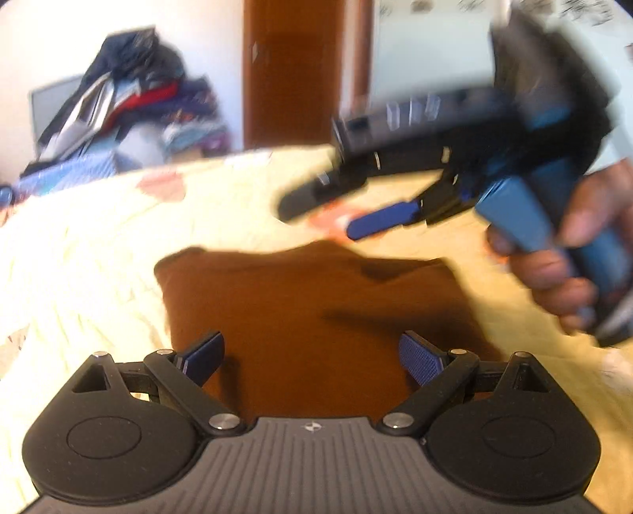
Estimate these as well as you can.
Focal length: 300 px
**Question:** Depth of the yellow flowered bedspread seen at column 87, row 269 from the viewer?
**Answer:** I'd say 28.8 cm.

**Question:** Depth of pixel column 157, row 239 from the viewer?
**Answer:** I'd say 34.8 cm.

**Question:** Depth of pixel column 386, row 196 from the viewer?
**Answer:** I'd say 45.2 cm.

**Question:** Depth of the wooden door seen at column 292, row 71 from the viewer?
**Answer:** I'd say 214.8 cm.

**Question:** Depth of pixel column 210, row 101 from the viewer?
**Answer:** I'd say 179.1 cm.

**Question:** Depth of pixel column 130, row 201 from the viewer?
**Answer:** I'd say 44.2 cm.

